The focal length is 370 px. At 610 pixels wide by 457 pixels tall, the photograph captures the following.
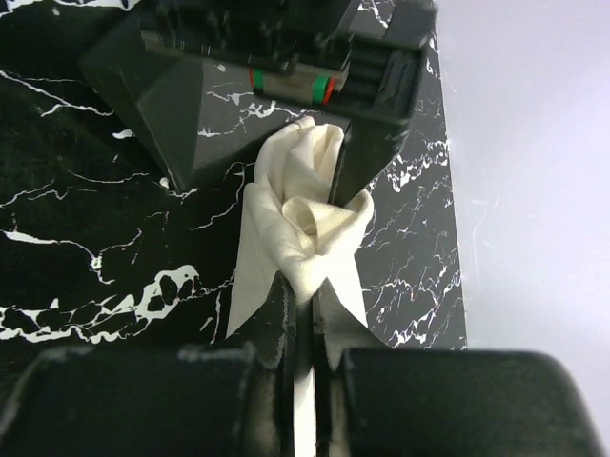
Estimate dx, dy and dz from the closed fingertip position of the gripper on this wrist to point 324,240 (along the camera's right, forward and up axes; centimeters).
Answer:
(0.8, 0.5, 1.6)

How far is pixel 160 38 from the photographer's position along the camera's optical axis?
135 millimetres

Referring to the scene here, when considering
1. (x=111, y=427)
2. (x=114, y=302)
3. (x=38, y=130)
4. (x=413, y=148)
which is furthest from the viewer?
(x=413, y=148)

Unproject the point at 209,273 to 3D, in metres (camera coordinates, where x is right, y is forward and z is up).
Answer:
(-0.064, 0.238, -0.026)

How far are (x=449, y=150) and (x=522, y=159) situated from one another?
108 millimetres

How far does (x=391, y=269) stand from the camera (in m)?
0.437

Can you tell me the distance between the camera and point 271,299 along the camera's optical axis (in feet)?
0.372

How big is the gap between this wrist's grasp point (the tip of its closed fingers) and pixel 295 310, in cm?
3.2

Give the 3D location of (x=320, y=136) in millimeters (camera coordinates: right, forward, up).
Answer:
(9, 294, 76)

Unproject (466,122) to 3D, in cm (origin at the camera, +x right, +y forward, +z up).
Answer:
(24.6, 57.8, 17.2)

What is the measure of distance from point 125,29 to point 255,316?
148 mm

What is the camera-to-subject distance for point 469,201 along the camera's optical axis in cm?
60.9

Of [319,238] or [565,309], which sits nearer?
[319,238]

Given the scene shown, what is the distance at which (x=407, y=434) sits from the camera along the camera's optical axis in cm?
3.2

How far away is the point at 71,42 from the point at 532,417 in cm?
22.5

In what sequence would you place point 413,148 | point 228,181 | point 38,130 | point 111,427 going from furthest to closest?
point 413,148 > point 228,181 > point 38,130 > point 111,427

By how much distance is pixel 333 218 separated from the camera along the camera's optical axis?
0.168m

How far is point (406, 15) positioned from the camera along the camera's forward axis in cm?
17.3

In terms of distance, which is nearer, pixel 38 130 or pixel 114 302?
pixel 38 130

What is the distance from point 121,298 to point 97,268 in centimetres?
2.0

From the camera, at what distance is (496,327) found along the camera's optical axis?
2.092ft

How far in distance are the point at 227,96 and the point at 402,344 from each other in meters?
0.356

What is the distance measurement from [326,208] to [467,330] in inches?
23.70

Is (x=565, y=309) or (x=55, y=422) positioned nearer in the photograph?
(x=55, y=422)

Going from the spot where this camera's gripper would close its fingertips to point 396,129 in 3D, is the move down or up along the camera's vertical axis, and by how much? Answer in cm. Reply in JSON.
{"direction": "up", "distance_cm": 5.6}

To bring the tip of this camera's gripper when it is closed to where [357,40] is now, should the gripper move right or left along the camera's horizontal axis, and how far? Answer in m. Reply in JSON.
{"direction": "right", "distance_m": 0.022}

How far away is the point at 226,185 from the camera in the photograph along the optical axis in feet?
0.820
